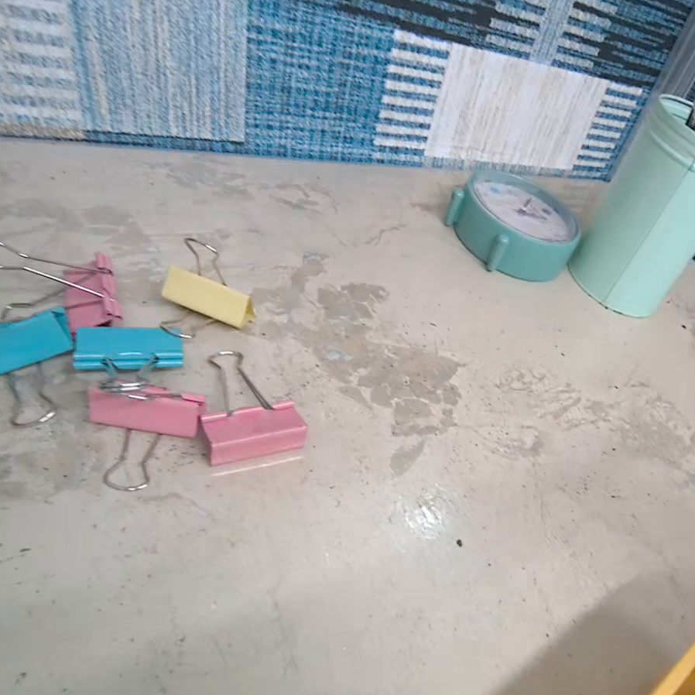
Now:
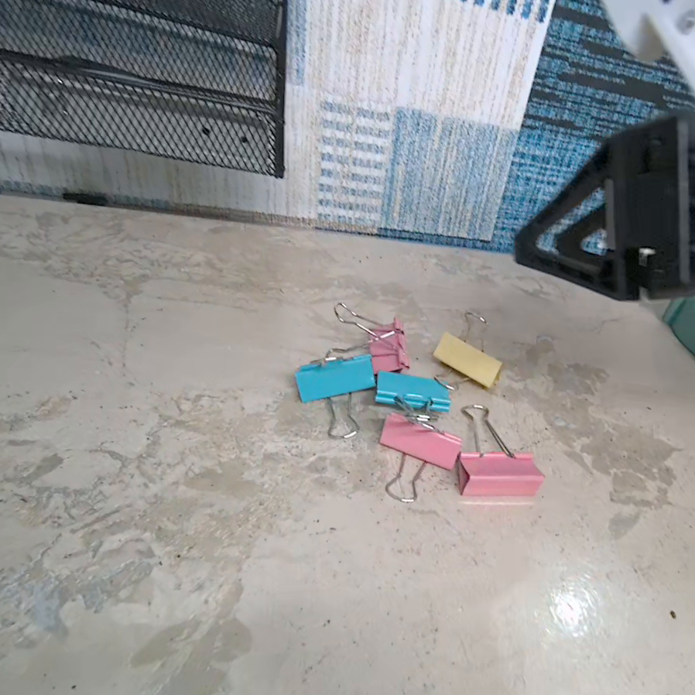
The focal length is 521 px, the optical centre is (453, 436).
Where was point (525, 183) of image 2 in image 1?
[271, 67]
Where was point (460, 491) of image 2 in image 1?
[207, 461]
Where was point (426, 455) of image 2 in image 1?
[159, 426]
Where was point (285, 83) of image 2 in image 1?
out of view
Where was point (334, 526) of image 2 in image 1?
[25, 546]
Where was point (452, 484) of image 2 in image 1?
[198, 455]
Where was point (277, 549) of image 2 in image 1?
out of view
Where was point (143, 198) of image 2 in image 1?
out of view
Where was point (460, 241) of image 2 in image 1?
[204, 143]
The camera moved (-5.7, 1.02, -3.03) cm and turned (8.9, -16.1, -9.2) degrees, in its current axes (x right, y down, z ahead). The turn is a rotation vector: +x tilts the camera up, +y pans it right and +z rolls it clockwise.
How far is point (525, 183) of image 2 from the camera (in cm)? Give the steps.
In image 1: (271, 67)
Lens distortion: small, but non-square pixels can throw off triangulation
Depth by eye ≈ 55.2 cm
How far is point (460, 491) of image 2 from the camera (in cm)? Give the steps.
In image 1: (207, 461)
Lens distortion: small
Without the rotation = (207, 461) rotated by (-8.9, 16.1, 9.2) degrees = (359, 512)
Shift in x = 359 - 460 = -101 px
Pixels from centre = 359 - 453 = -94 px
Depth = (focal length × move right - pixels from centre × move ahead) / shift = (521 × (-5.7) - (-94) × (-3.03)) / (-101) = (-2969.7 - 284.82) / (-101) = -3254.52 / (-101) = 32.2 cm
